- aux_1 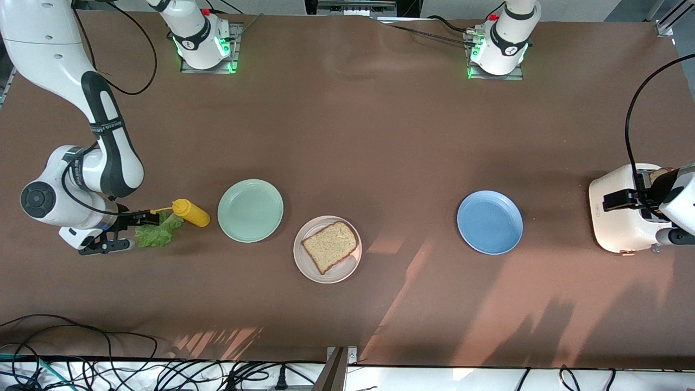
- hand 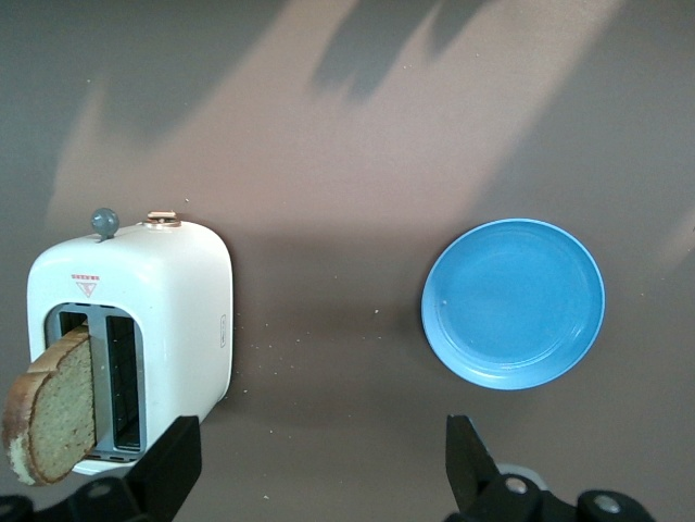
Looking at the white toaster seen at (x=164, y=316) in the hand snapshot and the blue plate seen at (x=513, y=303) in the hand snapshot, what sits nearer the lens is the white toaster.
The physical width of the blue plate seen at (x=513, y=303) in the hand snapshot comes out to 20 cm.
